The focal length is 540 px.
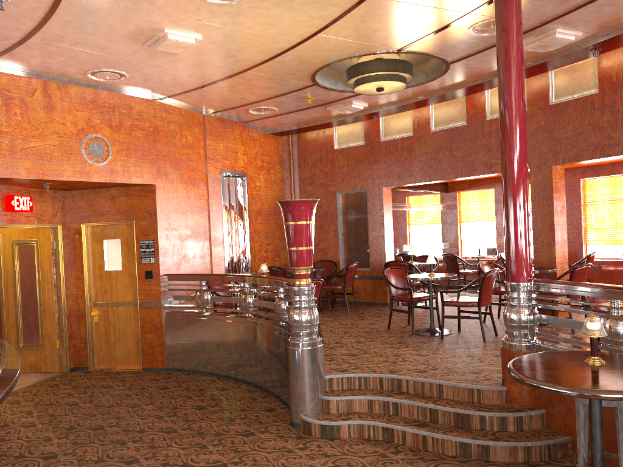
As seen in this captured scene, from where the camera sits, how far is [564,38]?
17.7 feet

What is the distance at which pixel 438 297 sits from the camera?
10.2 meters

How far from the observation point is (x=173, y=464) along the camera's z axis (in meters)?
4.13

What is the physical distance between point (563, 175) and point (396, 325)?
9.82ft

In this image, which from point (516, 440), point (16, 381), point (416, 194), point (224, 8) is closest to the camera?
point (16, 381)

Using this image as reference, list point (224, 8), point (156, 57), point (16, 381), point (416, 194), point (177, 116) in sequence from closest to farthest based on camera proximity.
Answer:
point (16, 381)
point (224, 8)
point (156, 57)
point (177, 116)
point (416, 194)

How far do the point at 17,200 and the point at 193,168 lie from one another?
2.31 meters

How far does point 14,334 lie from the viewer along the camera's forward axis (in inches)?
289

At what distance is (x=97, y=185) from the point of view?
269 inches

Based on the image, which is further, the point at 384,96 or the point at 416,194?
the point at 416,194

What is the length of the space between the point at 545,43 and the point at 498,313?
368 centimetres

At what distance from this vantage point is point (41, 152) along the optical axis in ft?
19.4

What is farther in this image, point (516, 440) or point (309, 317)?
point (309, 317)

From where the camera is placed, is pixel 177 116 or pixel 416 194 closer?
pixel 177 116

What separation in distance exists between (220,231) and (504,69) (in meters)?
5.00

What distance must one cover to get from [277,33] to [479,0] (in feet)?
5.94

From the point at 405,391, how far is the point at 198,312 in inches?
123

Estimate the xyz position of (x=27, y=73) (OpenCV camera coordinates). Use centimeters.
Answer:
(-307, -181, 582)

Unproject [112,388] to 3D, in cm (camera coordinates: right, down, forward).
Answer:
(-236, 174, 638)

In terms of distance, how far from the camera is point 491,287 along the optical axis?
20.4 feet

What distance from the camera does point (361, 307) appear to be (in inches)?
367

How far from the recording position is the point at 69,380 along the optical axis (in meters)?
6.82

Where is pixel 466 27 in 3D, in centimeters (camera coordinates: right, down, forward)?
(147, -203, 513)
